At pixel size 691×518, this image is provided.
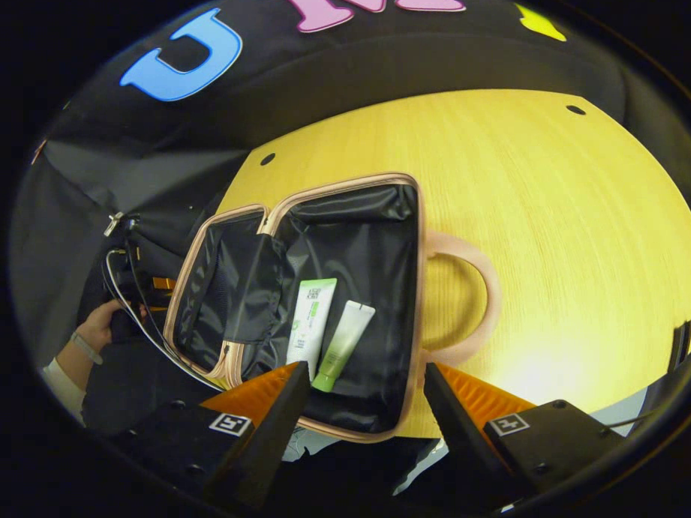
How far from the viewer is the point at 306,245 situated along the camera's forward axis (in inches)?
14.24

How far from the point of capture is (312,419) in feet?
0.624

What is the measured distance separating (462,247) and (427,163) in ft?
0.688

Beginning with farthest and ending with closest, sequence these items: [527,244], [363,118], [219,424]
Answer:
1. [363,118]
2. [527,244]
3. [219,424]

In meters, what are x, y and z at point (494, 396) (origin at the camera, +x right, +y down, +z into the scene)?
(0.072, 0.076, 0.081)

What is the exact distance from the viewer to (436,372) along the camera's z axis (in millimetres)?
120

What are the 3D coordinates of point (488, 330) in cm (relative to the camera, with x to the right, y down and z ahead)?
(13.5, 7.6, 18.7)

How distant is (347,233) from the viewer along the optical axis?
1.111ft

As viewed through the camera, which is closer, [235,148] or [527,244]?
[527,244]

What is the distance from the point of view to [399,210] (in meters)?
0.287

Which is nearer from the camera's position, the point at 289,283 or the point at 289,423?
the point at 289,423

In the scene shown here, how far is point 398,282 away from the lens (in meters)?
0.267

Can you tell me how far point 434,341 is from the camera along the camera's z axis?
24.2 centimetres

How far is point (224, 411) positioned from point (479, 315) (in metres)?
0.257

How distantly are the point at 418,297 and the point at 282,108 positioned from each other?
0.639 metres

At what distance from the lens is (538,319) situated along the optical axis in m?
0.194

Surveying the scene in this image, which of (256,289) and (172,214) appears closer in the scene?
(256,289)

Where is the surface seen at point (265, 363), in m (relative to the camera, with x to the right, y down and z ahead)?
(-0.106, 0.152, 0.271)

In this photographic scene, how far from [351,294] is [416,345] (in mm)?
125

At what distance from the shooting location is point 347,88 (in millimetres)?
460

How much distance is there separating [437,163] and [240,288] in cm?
36.9

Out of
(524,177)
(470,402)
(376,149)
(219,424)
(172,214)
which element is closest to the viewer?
(219,424)

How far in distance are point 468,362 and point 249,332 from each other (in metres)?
0.258
